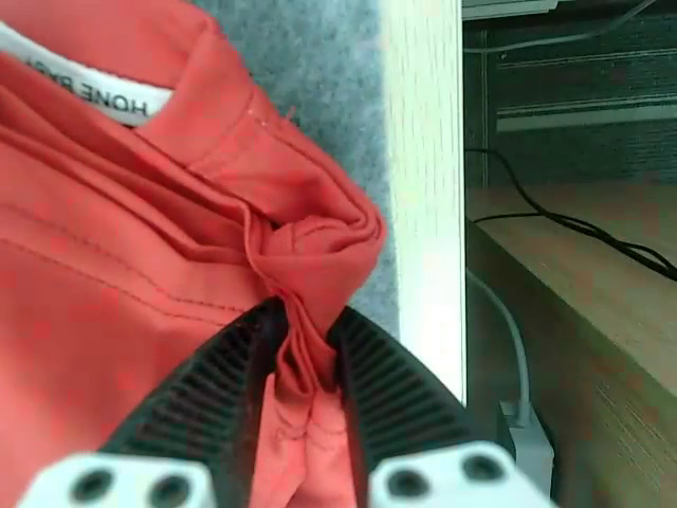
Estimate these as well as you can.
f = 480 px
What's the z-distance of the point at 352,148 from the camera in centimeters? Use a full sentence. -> The estimated depth of the point at 352,148 from the camera is 14.8 cm.
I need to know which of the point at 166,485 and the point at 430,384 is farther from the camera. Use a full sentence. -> When the point at 166,485 and the point at 430,384 are compared by camera distance, the farther is the point at 430,384.
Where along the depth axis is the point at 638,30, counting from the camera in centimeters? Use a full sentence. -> Seen from the camera, the point at 638,30 lies at a depth of 91.3 cm.
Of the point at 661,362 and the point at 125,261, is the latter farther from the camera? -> No
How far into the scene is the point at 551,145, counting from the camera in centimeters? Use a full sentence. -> The estimated depth of the point at 551,145 from the camera is 98.7 cm.
